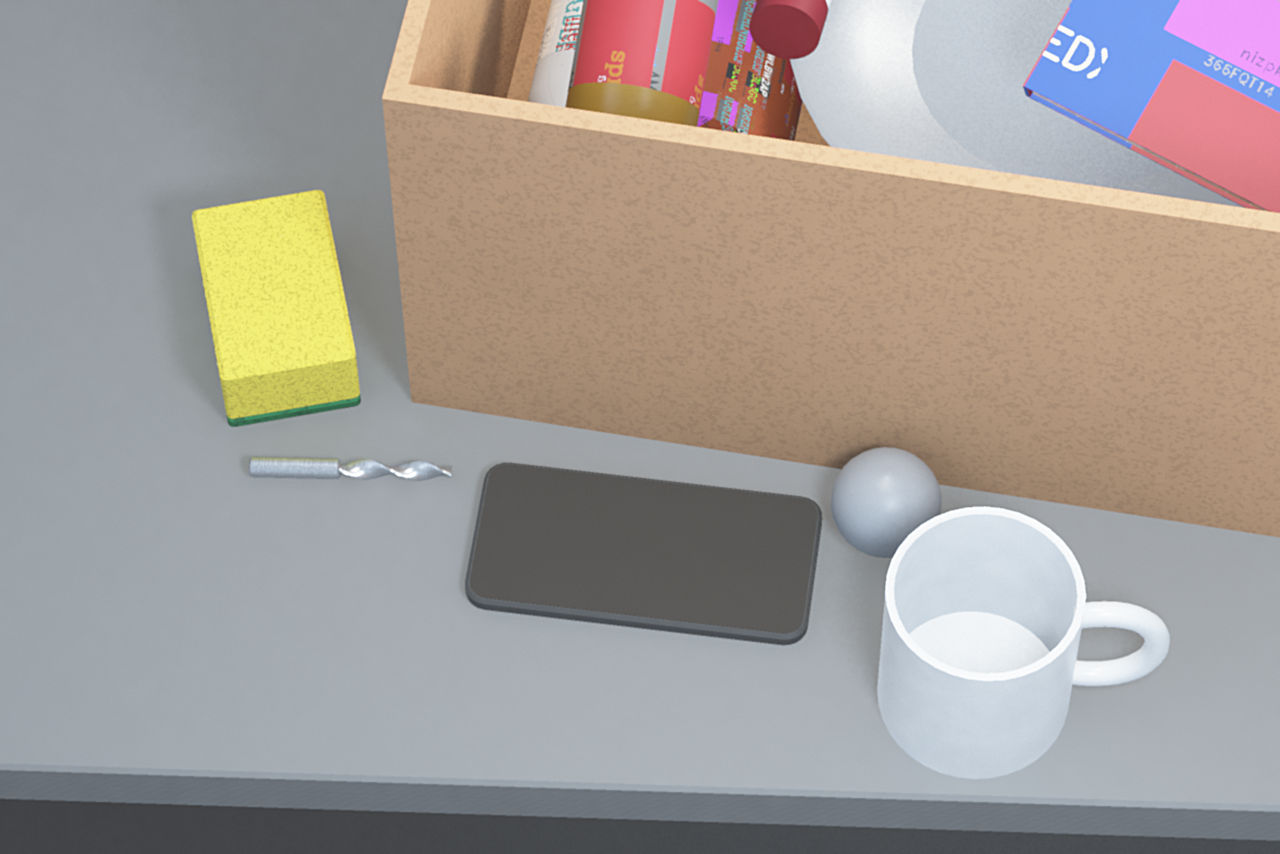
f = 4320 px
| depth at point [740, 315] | 1.75 m |
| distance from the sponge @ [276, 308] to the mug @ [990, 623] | 0.33 m |
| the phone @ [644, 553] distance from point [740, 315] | 0.12 m |
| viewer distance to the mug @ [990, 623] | 1.79 m |
